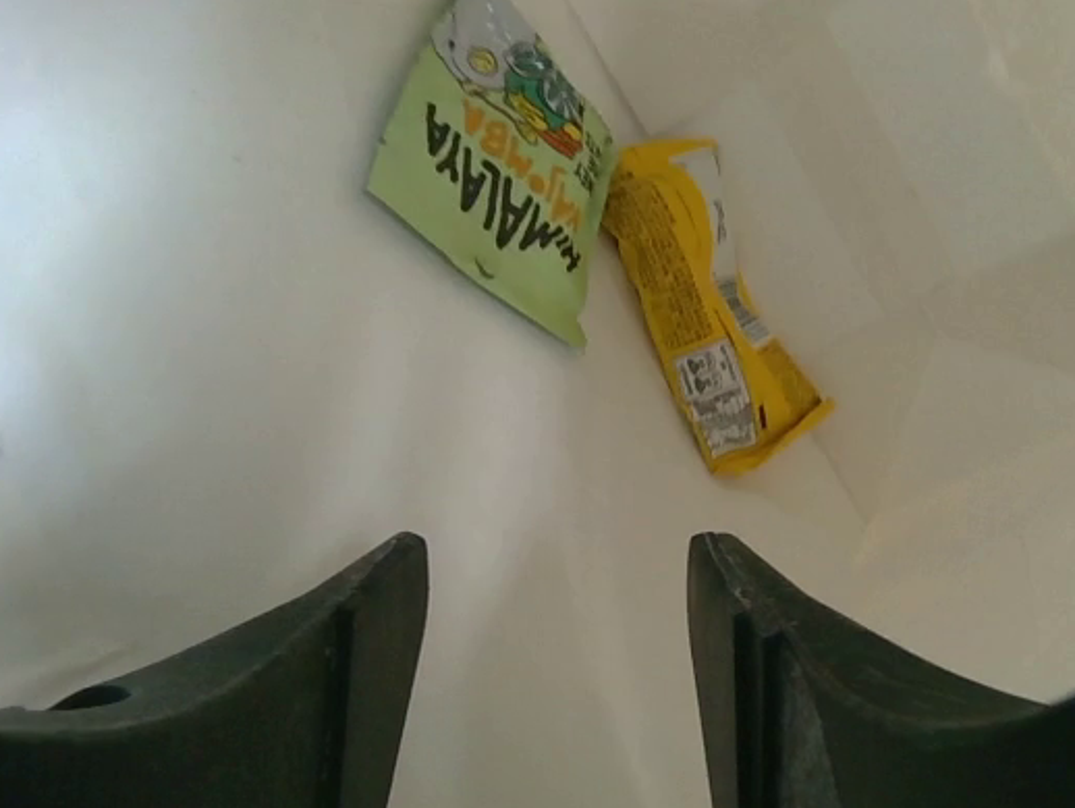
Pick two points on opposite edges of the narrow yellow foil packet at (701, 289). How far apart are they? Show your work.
Actual size ≈ 12.2 cm
Edge pixels: (637, 145), (774, 452)
Size in the image = √((774 - 637)² + (452 - 145)²) = 336 px
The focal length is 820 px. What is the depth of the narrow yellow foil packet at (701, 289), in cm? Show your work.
Depth = focal length × actual size / size in the image = 820 × 12.2 / 336 = 29.8 cm
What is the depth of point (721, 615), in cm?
11.4
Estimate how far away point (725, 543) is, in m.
0.14
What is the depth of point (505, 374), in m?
0.24
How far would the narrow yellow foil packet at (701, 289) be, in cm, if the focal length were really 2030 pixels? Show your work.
Depth = focal length × actual size / size in the image = 2030 × 12.2 / 336 = 73.7 cm
